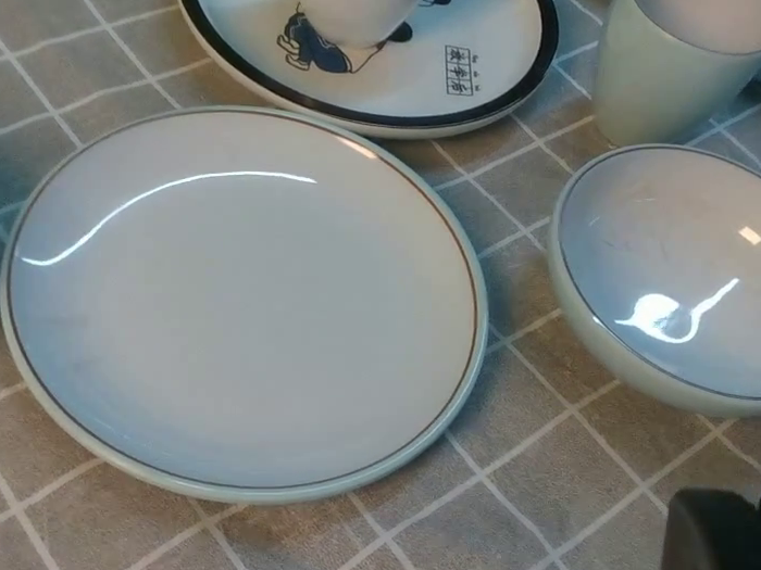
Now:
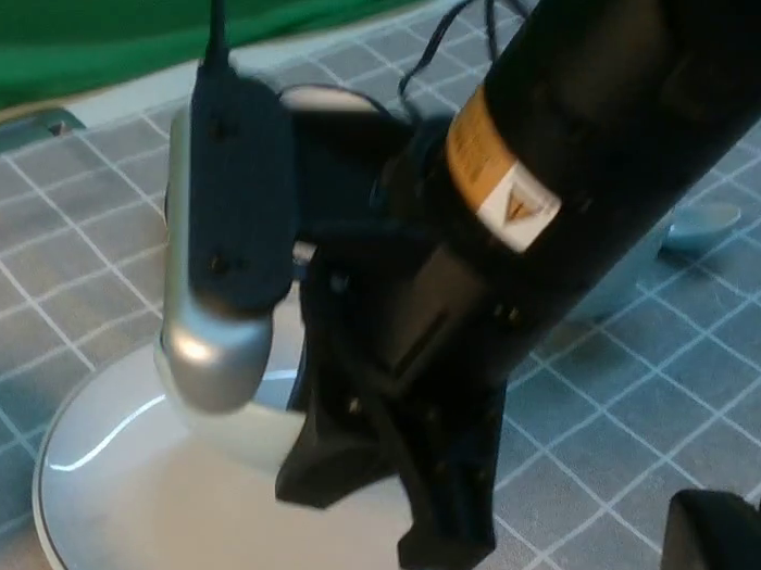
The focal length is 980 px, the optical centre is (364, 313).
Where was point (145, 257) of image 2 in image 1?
[147, 20]
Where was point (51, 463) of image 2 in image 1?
[23, 253]
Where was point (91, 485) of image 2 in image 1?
[69, 281]
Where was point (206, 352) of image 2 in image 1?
moved
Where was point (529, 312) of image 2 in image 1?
moved
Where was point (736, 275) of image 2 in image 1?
out of view
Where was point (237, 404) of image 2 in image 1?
moved
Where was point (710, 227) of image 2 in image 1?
out of view
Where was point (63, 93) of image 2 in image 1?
out of view
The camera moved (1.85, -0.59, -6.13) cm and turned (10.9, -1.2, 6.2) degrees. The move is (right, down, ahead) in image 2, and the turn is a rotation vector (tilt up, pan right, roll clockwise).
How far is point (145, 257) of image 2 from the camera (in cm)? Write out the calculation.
Same point in image 1: (147, 20)
Lens distortion: small
With the camera's turn undone = (147, 20) rotated by (-10.9, 1.2, -6.2) degrees = (156, 238)
Disparity in y = 238 - 257 = -19 px
Pixels from centre = 238 - 313 = -75 px
Depth = (focal length * move down - pixels from centre * move ahead) / disparity = (980 * (-0.59) - (-75) * (-6.13)) / (-19) = (-578.2 - 459.75) / (-19) = -1037.95 / (-19) = 54.6 cm
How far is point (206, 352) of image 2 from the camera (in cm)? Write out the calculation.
Same point in image 1: it moved, so can't triangulate
Depth ≈ 22.1 cm
